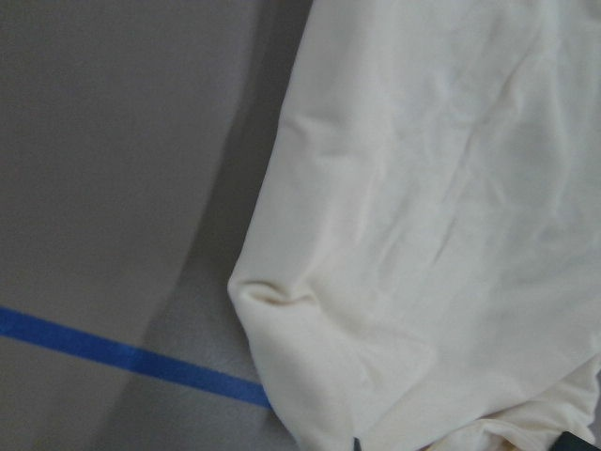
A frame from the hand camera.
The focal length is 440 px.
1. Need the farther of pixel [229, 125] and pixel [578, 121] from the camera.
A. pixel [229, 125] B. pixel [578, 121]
B
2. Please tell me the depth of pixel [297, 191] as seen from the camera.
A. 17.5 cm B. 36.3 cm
A
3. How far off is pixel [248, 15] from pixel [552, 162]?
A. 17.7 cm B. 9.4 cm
A
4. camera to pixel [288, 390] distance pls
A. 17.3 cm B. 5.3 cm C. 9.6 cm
A
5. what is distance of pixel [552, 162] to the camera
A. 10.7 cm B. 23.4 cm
B
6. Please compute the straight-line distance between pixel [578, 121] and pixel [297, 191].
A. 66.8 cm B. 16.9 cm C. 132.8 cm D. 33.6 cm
B
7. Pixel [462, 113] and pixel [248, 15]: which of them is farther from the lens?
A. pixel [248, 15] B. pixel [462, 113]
B
